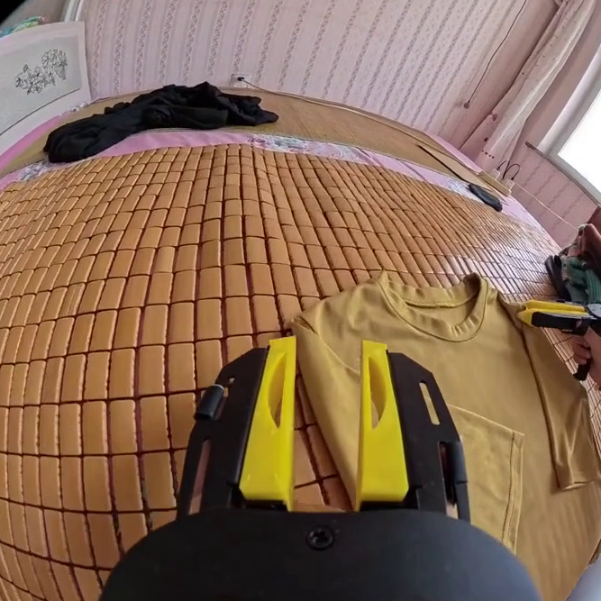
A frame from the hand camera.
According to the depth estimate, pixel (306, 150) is 0.62 m from the camera.
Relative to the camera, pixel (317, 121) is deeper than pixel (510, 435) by 0.69 m.
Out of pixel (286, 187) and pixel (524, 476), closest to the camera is pixel (524, 476).
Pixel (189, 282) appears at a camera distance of 0.26 m.
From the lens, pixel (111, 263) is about 0.26 m away.
